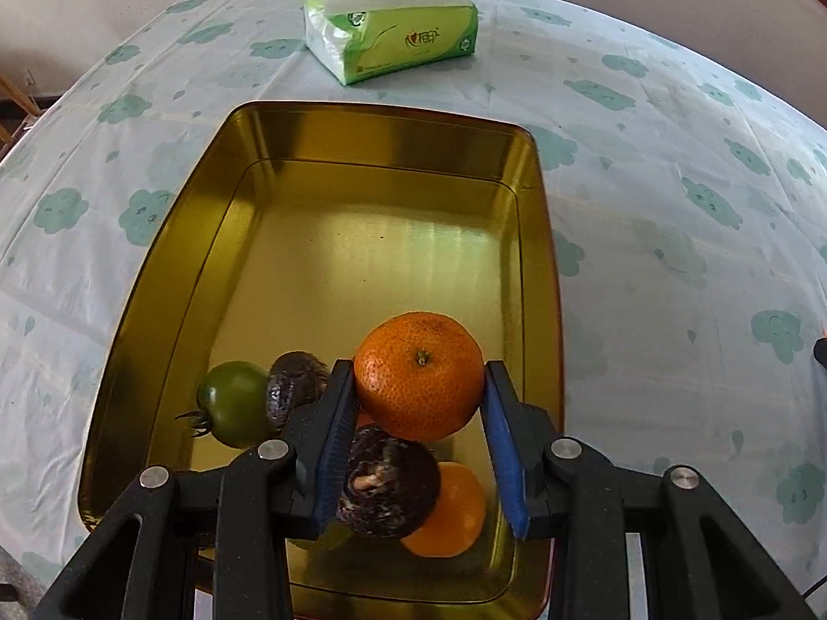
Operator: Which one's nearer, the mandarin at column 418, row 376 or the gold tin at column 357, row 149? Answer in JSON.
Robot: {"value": "mandarin"}
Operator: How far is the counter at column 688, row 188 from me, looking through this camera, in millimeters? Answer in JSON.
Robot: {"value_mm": 278}
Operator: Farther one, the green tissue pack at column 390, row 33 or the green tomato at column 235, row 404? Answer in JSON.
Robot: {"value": "green tissue pack"}
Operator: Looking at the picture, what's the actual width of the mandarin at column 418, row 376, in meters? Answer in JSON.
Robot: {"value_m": 0.035}
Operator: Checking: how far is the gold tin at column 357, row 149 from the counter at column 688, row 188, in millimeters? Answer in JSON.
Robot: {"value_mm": 261}
